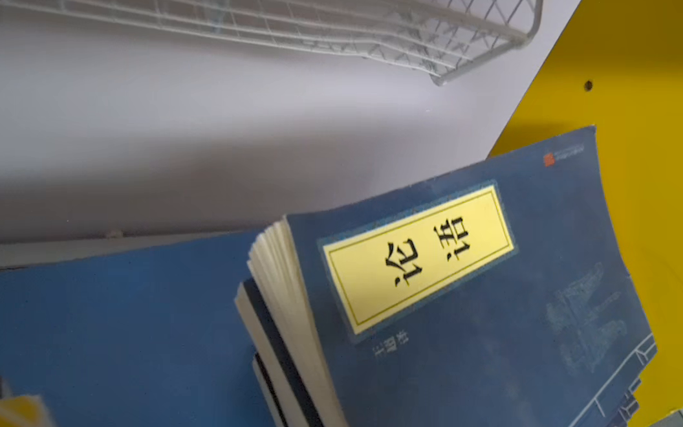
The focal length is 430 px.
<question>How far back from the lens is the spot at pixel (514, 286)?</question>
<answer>Around 18.1 centimeters</answer>
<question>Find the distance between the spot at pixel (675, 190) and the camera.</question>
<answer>Around 19.0 centimeters</answer>
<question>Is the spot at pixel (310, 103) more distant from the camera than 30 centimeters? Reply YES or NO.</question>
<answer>YES</answer>
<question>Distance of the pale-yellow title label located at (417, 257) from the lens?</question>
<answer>Around 16.6 centimeters</answer>
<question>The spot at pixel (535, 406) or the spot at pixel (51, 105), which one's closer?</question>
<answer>The spot at pixel (535, 406)</answer>
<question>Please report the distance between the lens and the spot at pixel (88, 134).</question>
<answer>Around 36.5 centimeters</answer>
